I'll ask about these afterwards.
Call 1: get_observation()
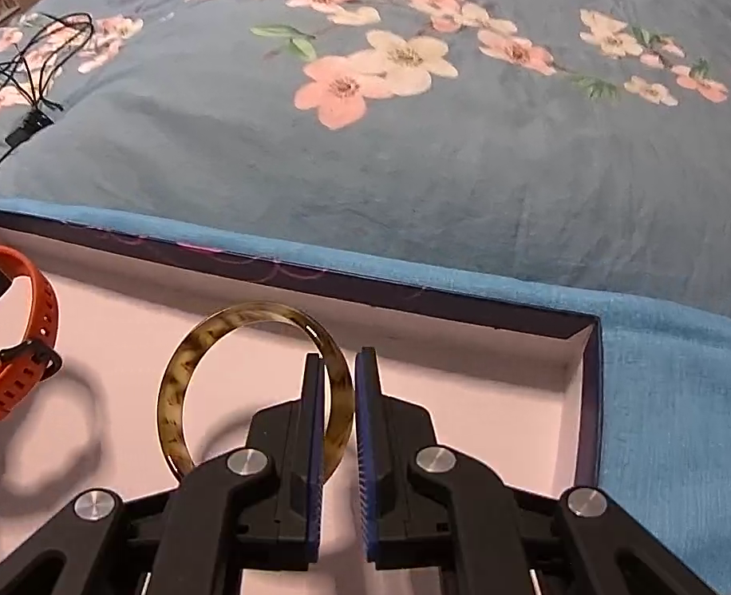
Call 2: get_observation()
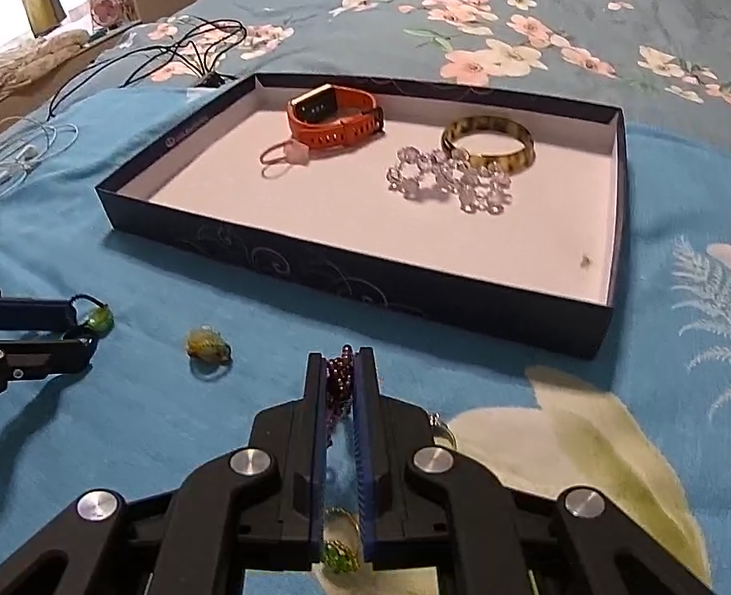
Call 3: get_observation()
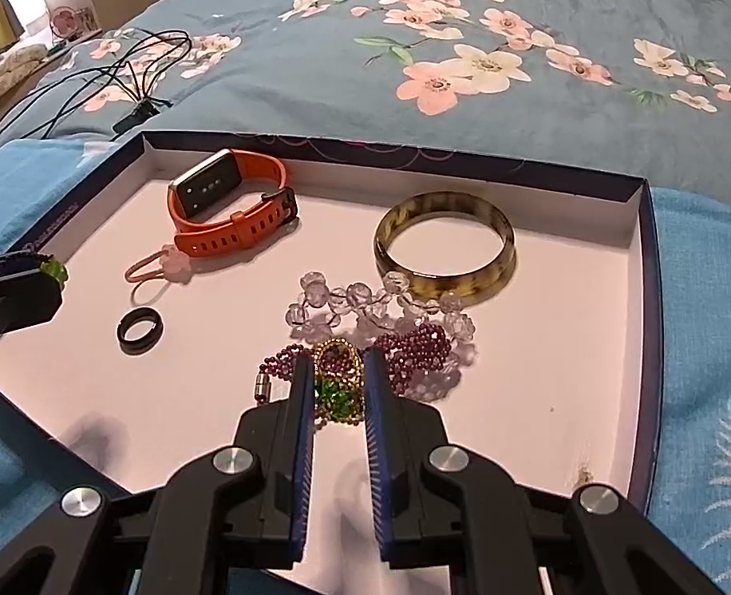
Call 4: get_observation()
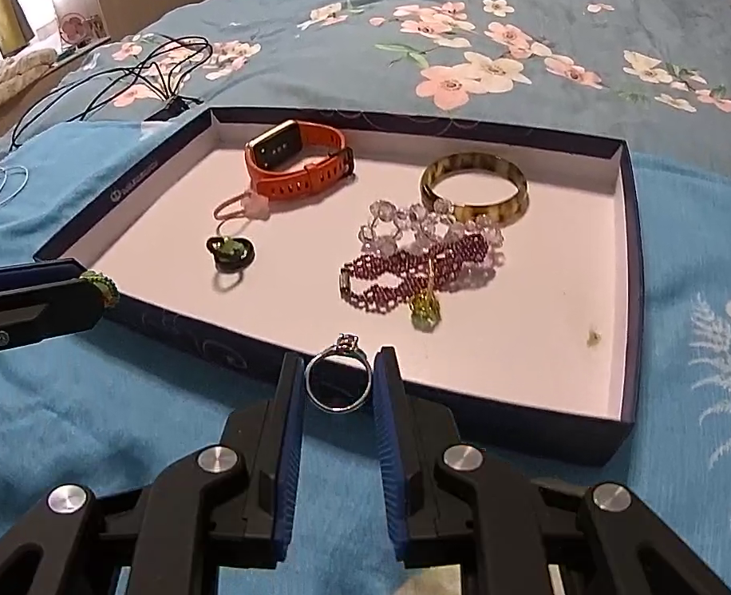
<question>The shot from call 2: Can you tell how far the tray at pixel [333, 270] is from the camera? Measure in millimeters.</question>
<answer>218</answer>
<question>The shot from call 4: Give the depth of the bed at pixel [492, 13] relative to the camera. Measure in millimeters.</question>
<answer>730</answer>
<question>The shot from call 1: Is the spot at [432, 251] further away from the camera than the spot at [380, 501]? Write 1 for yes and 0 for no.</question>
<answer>1</answer>
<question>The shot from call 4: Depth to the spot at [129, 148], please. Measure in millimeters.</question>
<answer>362</answer>
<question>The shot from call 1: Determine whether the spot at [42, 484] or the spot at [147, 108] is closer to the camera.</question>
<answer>spot at [42, 484]</answer>
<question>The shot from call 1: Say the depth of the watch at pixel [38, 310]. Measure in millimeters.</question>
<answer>142</answer>
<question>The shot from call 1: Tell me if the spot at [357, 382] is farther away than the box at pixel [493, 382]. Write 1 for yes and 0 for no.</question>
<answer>0</answer>
